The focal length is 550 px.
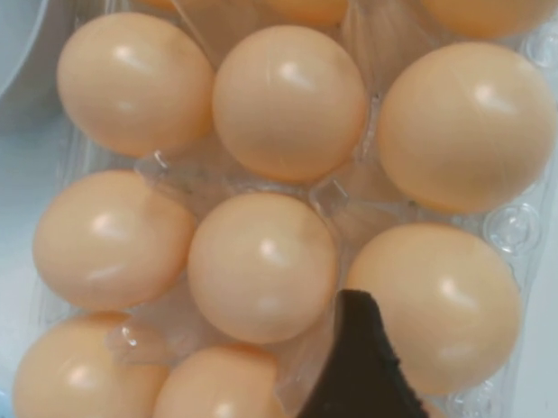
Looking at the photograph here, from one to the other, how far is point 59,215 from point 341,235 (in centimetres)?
8.5

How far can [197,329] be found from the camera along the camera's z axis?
175 millimetres

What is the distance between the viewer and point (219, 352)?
0.163 metres

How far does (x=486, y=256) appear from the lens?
5.56 inches

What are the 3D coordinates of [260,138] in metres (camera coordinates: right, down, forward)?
(-0.005, -0.020, 0.154)

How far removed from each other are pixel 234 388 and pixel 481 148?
0.091 m

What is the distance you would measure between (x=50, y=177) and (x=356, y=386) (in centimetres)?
20.1

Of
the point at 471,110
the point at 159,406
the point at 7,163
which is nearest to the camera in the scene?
the point at 471,110

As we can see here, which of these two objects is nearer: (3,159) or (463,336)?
(463,336)

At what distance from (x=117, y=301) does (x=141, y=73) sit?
68 mm

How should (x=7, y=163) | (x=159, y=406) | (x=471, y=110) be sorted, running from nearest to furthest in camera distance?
(x=471, y=110) → (x=159, y=406) → (x=7, y=163)

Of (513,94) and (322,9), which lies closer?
(513,94)

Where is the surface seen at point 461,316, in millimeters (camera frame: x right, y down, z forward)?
(44, 26, 133)

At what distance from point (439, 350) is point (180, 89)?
10.2cm

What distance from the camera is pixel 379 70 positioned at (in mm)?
163

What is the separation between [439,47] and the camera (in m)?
0.157

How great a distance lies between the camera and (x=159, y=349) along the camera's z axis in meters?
0.173

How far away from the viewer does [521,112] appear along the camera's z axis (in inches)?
5.32

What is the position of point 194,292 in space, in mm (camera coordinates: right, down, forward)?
(-25, 24, 159)

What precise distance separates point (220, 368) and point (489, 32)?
12.0cm

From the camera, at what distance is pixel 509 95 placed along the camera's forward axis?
135 millimetres

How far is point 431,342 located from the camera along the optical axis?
0.134 m

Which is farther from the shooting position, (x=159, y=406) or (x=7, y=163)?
(x=7, y=163)
